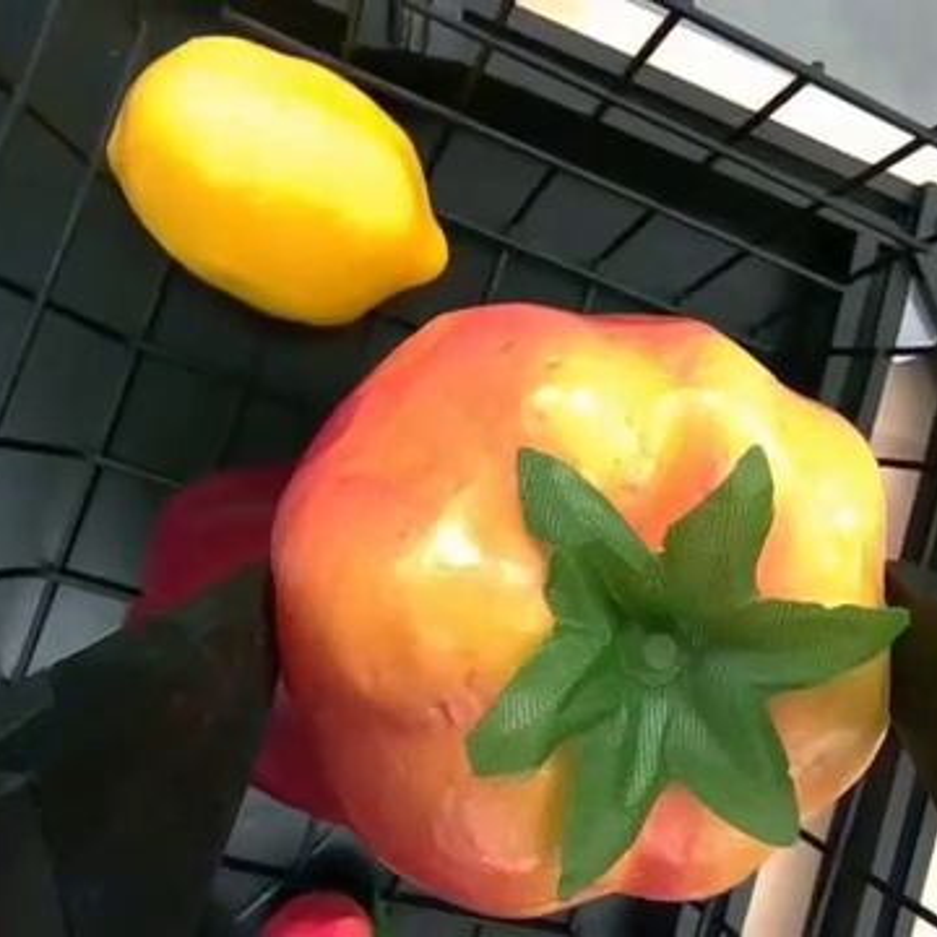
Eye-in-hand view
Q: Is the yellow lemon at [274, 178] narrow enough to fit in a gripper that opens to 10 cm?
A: yes
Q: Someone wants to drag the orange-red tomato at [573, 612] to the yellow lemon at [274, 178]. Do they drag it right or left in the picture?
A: left
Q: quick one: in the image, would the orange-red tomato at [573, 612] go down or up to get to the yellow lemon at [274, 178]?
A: up
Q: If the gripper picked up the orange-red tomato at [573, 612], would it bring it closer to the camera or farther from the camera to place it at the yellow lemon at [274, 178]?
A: farther
